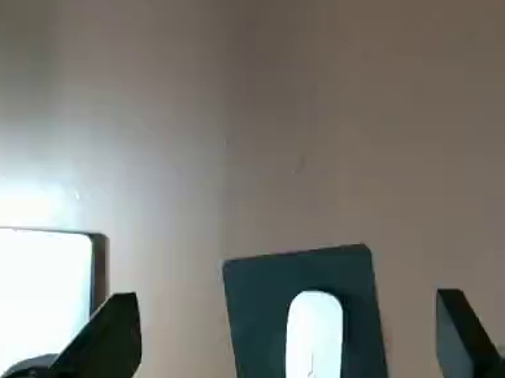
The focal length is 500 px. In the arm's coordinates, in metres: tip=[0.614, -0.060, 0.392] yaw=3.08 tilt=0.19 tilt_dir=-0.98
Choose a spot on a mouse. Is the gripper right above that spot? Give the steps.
Mouse: at (314, 342)
Spot straight below the gripper: (355, 179)
Offset right in the image: about -0.042 m
Offset up in the image: about -0.165 m
Image right, in the arm's axes = (cos(yaw), sin(yaw)) = (cos(3.08), sin(3.08)) = (-0.998, 0.062)
Image up, in the arm's axes = (-sin(yaw), cos(yaw)) = (-0.062, -0.998)
Move = offset right * image right + offset up * image up = -0.042 * (-0.998, 0.062) + (-0.165) * (-0.062, -0.998) = (0.052, 0.162) m
New position = tip + move = (0.614, -0.060) + (0.052, 0.162) = (0.666, 0.102) m
Length of the move = sqrt(0.052^2 + 0.162^2) = 0.170 m
Lined up (within 0.02 m)? 0.170 >= 0.02, so no
